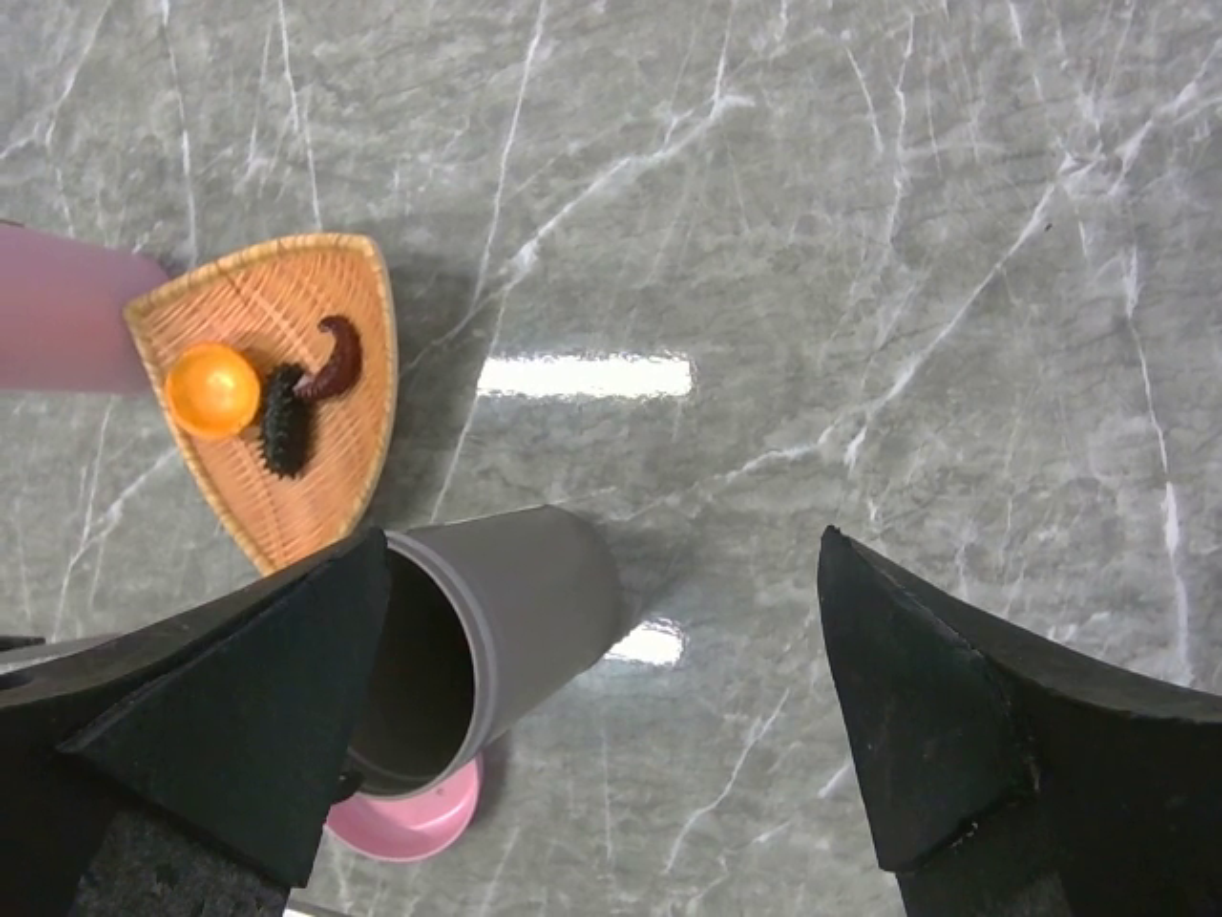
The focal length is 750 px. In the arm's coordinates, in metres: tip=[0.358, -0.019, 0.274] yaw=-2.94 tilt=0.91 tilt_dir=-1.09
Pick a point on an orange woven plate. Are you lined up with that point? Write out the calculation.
Orange woven plate: at (256, 300)
Going straight down, the gripper lands at: (788, 484)
Error right in the picture ≈ -0.339 m
Error up in the picture ≈ 0.114 m
Picture right, in the arm's axes = (cos(yaw), sin(yaw)) = (cos(-2.94), sin(-2.94)) = (-0.980, -0.200)
Picture up, in the arm's axes = (-sin(yaw), cos(yaw)) = (0.200, -0.980)
Move = error right × picture right + error up × picture up = -0.339 × (-0.980, -0.200) + 0.114 × (0.200, -0.980) = (0.355, -0.044) m
Goal = tip + move = (0.358, -0.019) + (0.355, -0.044) = (0.713, -0.063) m
Distance to move = √(0.355² + (-0.044)²) = 0.358 m
Lined up (within 0.02 m)? 0.358 ≥ 0.02, so no
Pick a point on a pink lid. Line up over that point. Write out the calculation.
Pink lid: at (405, 830)
Going straight down, the gripper lands at: (788, 484)
Error right in the picture ≈ -0.234 m
Error up in the picture ≈ -0.223 m
Picture right, in the arm's axes = (cos(yaw), sin(yaw)) = (cos(-2.94), sin(-2.94)) = (-0.980, -0.200)
Picture up, in the arm's axes = (-sin(yaw), cos(yaw)) = (0.200, -0.980)
Move = error right × picture right + error up × picture up = -0.234 × (-0.980, -0.200) + (-0.223) × (0.200, -0.980) = (0.185, 0.265) m
Goal = tip + move = (0.358, -0.019) + (0.185, 0.265) = (0.543, 0.246) m
Distance to move = √(0.185² + 0.265²) = 0.323 m
Lined up to begin with (within 0.02 m)? 0.323 ≥ 0.02, so no
